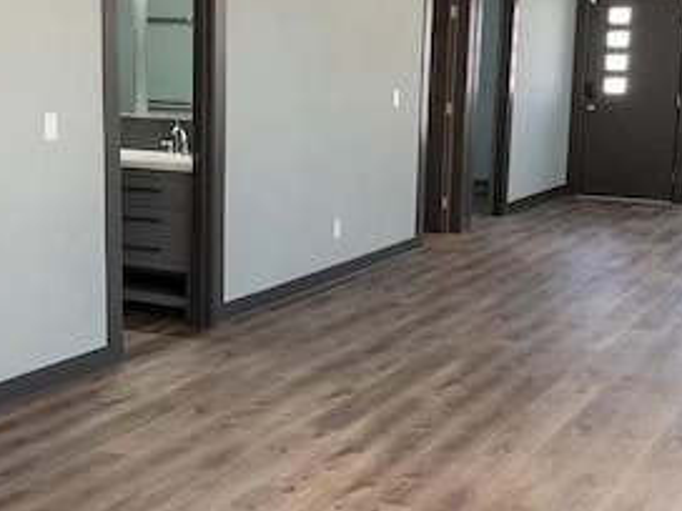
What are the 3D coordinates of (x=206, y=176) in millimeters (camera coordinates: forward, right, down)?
(5955, -695, -408)

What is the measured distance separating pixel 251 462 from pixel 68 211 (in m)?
1.49

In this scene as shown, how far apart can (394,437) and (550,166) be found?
724cm

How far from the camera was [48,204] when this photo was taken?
16.0ft

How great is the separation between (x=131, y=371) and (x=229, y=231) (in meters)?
1.17

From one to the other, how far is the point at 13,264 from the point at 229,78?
1.78m

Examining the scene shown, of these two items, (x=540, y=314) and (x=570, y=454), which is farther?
(x=540, y=314)

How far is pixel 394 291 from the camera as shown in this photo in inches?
285

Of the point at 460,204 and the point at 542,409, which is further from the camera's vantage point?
the point at 460,204

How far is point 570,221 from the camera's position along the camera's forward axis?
1019cm

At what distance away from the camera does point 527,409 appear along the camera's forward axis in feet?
16.3

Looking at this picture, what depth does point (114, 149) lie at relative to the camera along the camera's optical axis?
521 cm

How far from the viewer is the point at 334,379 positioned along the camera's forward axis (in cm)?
534

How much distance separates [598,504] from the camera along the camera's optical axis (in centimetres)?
394

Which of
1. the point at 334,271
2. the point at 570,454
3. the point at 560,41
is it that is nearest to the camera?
the point at 570,454

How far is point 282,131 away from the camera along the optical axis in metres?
6.60

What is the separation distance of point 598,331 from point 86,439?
309 centimetres

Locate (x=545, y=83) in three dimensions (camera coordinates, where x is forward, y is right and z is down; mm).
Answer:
(10979, 1911, -1611)

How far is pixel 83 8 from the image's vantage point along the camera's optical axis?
4930 mm

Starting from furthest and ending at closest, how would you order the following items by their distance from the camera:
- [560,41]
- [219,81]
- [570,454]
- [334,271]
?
1. [560,41]
2. [334,271]
3. [219,81]
4. [570,454]

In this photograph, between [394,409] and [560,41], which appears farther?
[560,41]

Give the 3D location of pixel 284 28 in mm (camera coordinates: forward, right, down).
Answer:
(6493, -319, -1271)

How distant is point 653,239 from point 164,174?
4683mm
